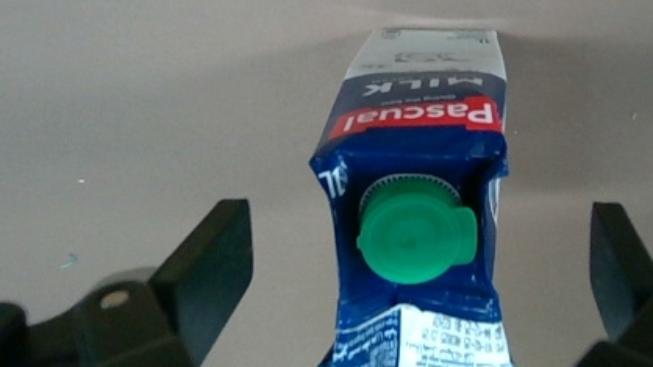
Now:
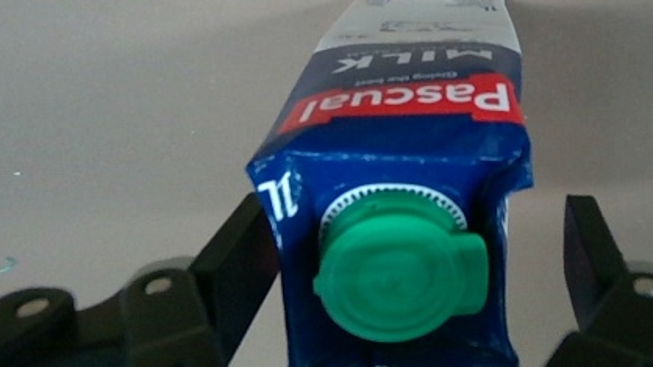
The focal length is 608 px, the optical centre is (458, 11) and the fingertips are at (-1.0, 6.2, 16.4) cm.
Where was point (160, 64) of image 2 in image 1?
[205, 87]
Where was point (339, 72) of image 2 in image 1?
[368, 95]
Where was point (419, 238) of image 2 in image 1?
[429, 210]
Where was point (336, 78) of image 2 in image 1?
[366, 100]
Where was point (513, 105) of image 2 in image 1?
[495, 119]
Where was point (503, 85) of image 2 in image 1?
[489, 104]
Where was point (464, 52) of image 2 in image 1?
[461, 79]
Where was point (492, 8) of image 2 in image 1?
[486, 41]
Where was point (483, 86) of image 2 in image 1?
[474, 105]
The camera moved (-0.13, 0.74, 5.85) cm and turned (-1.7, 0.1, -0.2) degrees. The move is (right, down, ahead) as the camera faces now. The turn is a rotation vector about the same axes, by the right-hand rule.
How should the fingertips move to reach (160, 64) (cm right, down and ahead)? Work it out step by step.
In image 1: (205, 87)
Lens distortion: small
With the camera's turn undone = (205, 87) rotated by (1.7, -0.1, 0.2) degrees = (204, 68)
Parallax in x = 204 - 160 = 44 px
Pixels from centre = 204 - 458 = -254 px
Depth = (focal length × move right - pixels from centre × move ahead) / parallax = (608 × (-0.13) - (-254) × 5.85) / 44 = (-79.04 - (-1485.9)) / 44 = 1406.86 / 44 = 32.0 cm
Right of the camera = (x - centre x) × depth / focal length = (160 - 458) × 32.0 / 608 = -15.7 cm
Down from the camera = (y - centre y) × depth / focal length = (64 - 11) × 32.0 / 608 = 2.8 cm
Offset = (right, down, depth) - fingertips = (-15.7, 2.8, 32.0) - (-1.0, 6.2, 16.4) = (-14.7, -3.4, 15.6) cm
If I closed now, would that point be between the fingertips? no
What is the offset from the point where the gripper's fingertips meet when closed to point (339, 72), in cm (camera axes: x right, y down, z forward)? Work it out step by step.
In image 1: (368, 95)
Lens distortion: small
With the camera's turn undone = (368, 95) rotated by (1.7, -0.1, 0.2) degrees = (367, 76)
Parallax in x = 367 - 339 = 28 px
Pixels from centre = 367 - 458 = -91 px
Depth = (focal length × move right - pixels from centre × move ahead) / parallax = (608 × (-0.13) - (-91) × 5.85) / 28 = (-79.04 - (-532.35)) / 28 = 453.31 / 28 = 16.2 cm
Right of the camera = (x - centre x) × depth / focal length = (339 - 458) × 16.2 / 608 = -3.2 cm
Down from the camera = (y - centre y) × depth / focal length = (72 - 11) × 16.2 / 608 = 1.6 cm
Offset = (right, down, depth) - fingertips = (-3.2, 1.6, 16.2) - (-1.0, 6.2, 16.4) = (-2.2, -4.6, -0.2) cm
If I closed now, would that point be between the fingertips? no
